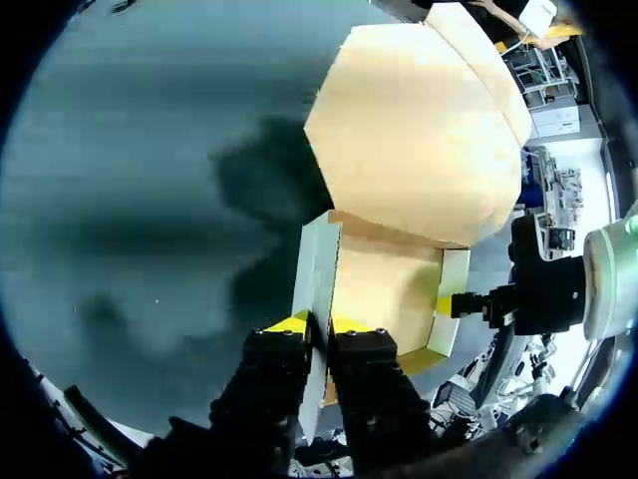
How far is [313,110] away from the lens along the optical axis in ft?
0.263

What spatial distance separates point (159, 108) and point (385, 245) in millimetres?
230

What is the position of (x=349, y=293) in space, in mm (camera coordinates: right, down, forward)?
(24, 51, 174)

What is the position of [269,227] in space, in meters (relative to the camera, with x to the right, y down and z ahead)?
(-0.037, -0.005, 0.148)

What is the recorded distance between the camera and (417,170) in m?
0.114

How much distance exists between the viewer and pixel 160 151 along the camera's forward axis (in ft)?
0.363

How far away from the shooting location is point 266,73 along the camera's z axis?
0.459ft

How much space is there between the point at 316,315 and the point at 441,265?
200 mm

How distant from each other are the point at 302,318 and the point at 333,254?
0.036m

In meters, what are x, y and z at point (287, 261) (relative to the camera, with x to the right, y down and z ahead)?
(-0.025, 0.021, 0.155)

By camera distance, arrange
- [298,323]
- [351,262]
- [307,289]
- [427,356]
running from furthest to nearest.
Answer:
[427,356] → [351,262] → [307,289] → [298,323]

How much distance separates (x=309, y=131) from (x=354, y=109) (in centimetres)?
2.4

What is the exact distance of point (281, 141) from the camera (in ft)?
0.490

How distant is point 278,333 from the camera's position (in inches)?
3.18

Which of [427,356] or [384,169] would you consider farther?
[427,356]

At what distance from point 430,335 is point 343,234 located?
0.634 ft

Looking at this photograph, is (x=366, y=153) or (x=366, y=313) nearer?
(x=366, y=153)

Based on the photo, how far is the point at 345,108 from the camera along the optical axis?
8.3cm

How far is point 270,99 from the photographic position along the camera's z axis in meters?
0.143

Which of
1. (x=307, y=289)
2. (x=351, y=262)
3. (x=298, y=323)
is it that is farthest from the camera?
(x=351, y=262)

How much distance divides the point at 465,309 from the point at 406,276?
0.083 m

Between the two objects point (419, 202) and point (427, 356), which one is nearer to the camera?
point (419, 202)

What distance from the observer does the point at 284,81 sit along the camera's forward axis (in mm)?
147
